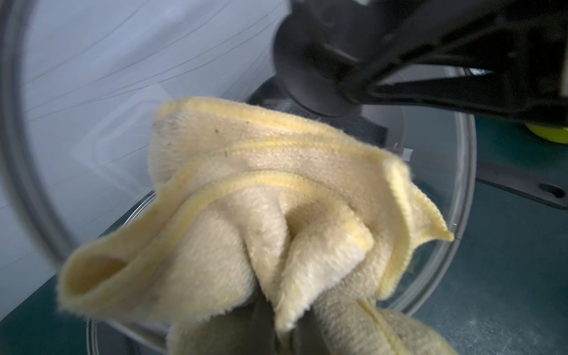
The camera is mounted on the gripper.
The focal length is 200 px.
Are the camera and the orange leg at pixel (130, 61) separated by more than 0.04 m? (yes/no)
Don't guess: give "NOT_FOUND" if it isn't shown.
NOT_FOUND
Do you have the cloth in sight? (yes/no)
yes
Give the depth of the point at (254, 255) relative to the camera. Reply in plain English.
The range from the camera to the point at (254, 255) is 0.074 m.
